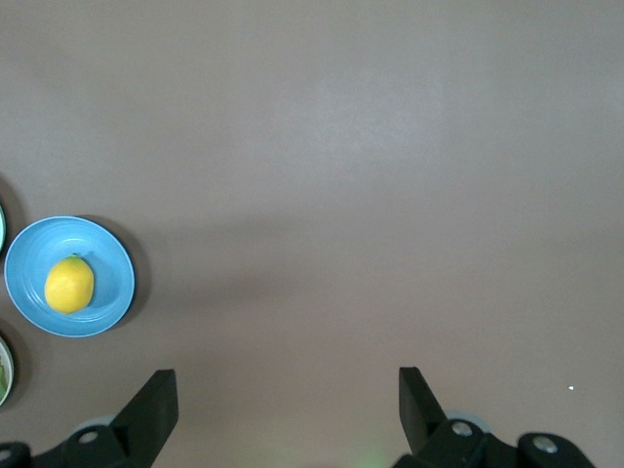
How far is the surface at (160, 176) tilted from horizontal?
roughly 0 degrees
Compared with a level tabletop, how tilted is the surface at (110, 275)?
roughly 4 degrees
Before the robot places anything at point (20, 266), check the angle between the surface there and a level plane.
roughly 26 degrees
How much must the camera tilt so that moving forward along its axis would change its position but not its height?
roughly 80 degrees
